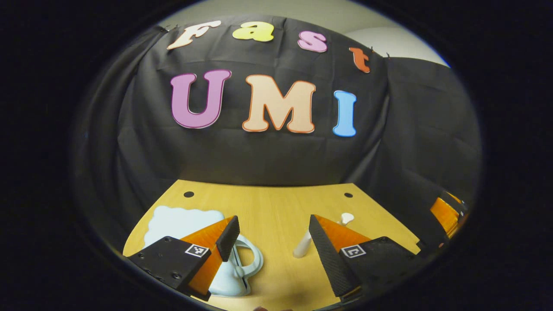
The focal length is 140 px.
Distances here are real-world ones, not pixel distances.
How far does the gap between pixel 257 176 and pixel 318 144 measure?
1.177ft

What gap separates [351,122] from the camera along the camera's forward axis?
0.645 m

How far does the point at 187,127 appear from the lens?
20.27 inches

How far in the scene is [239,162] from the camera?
635 millimetres

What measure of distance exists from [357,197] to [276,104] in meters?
0.726

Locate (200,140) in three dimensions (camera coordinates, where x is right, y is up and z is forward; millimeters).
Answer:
(-351, 96, 563)

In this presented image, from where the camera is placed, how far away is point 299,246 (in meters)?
0.302

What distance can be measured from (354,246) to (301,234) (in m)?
0.432

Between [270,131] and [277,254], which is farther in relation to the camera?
[270,131]

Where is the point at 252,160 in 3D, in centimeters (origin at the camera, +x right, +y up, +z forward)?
(-11.4, -1.1, 64.1)

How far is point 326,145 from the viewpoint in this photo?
67.8 cm

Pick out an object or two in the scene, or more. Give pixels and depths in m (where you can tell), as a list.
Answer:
- white pump bottle (346, 217)
- wooden table (268, 203): 0.601 m
- white tube (301, 247): 0.297 m

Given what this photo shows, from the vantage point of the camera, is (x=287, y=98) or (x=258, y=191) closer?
(x=287, y=98)

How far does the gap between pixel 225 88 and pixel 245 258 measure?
27.79 inches

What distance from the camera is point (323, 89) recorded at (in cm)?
56.8

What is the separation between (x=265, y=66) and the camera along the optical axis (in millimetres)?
467

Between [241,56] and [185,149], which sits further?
[185,149]

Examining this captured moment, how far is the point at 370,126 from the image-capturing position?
0.651 meters
